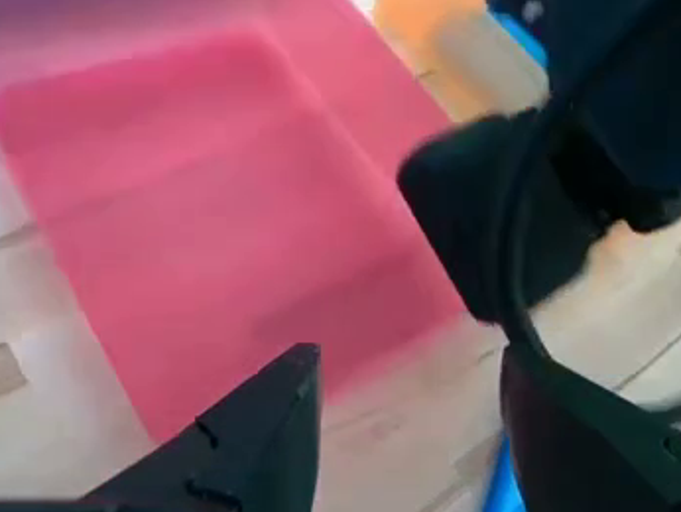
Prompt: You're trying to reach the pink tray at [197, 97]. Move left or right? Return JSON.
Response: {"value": "left"}

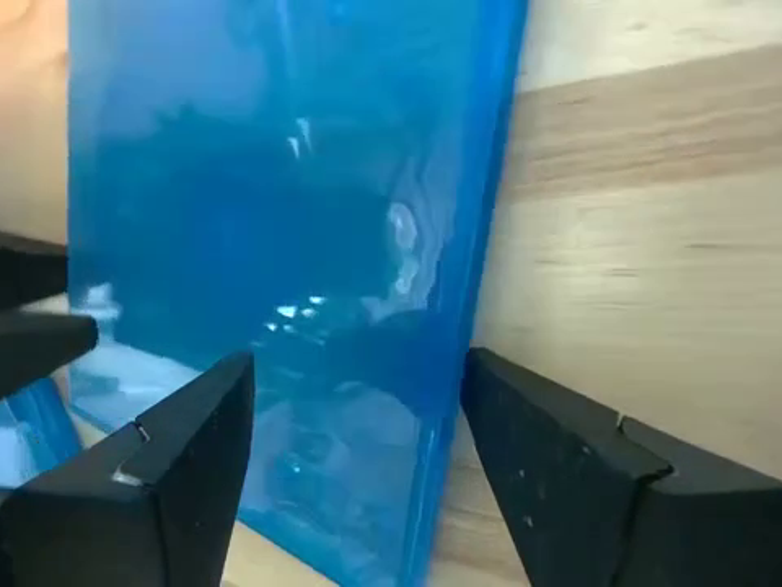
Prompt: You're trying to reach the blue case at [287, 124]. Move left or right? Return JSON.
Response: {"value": "left"}

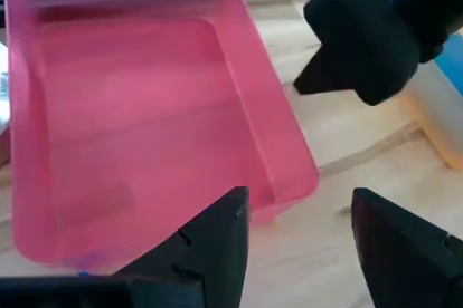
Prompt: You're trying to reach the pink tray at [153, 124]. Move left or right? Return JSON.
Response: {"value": "left"}

